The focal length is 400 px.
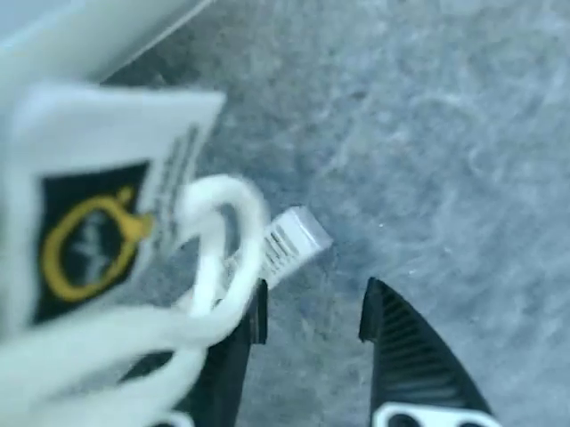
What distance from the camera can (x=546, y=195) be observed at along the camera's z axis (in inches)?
4.39

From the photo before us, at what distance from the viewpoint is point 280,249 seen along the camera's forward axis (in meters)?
0.130

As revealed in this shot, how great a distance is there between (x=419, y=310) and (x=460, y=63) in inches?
2.90

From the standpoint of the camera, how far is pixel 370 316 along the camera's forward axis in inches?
4.34

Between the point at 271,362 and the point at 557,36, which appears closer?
the point at 557,36

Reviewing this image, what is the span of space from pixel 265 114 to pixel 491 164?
0.225 feet

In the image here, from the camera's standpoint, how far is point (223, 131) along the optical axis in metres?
0.132

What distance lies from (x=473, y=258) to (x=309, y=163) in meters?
0.057

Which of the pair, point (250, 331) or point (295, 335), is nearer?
point (250, 331)

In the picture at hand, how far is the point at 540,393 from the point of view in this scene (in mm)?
120

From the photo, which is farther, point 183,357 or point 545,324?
point 545,324

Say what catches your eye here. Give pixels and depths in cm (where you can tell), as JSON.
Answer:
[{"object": "larger white label", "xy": [98, 204]}, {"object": "small printed tag", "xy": [294, 235], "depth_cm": 12.8}]

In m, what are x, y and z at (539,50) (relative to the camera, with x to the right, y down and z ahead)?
(0.064, -0.043, 0.106)

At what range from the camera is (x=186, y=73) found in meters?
0.132

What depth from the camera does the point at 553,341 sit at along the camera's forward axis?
0.384 ft

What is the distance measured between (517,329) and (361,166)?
67 mm

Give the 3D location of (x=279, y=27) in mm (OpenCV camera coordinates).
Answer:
(-5, -57, 123)

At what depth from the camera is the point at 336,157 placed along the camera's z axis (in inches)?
4.90
